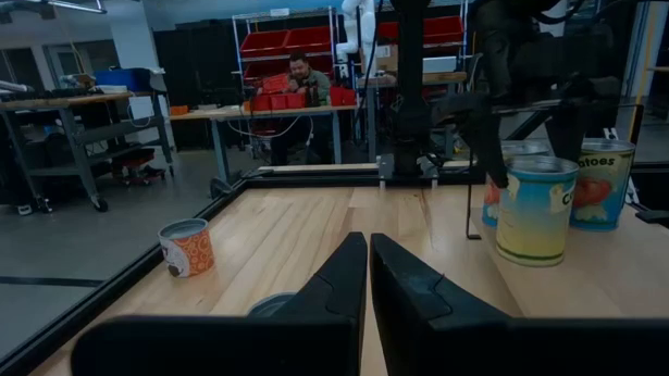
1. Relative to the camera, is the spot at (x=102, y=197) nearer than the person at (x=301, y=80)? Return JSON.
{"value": false}
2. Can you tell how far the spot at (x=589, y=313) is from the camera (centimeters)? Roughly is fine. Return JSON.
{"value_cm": 28}
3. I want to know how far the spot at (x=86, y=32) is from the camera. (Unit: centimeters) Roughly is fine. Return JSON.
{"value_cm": 474}
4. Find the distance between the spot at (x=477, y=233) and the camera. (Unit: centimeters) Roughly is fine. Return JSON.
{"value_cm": 53}
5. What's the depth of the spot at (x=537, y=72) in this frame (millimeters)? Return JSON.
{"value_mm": 331}
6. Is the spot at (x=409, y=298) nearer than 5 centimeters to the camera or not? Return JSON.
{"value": false}
